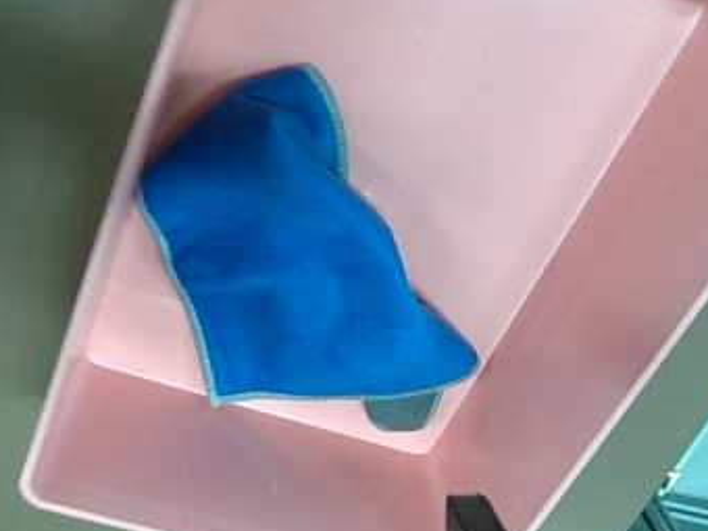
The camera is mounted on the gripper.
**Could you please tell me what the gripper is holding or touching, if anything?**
The gripper doesn't appear to be holding or touching anything.

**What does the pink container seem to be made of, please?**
Smooth plastic

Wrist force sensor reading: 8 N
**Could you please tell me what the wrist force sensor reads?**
The wrist force sensor reads 8 N.

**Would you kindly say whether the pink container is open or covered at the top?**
Open at the top

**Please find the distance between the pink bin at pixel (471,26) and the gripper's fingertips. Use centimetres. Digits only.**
27.8

